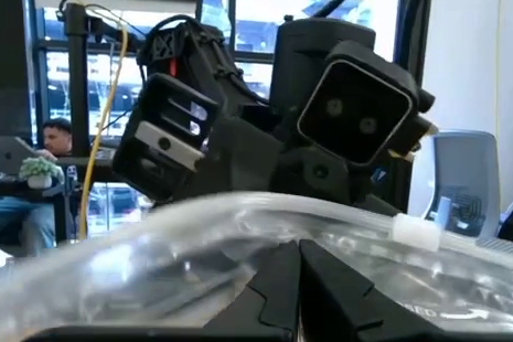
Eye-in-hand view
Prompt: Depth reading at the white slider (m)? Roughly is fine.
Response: 0.15 m

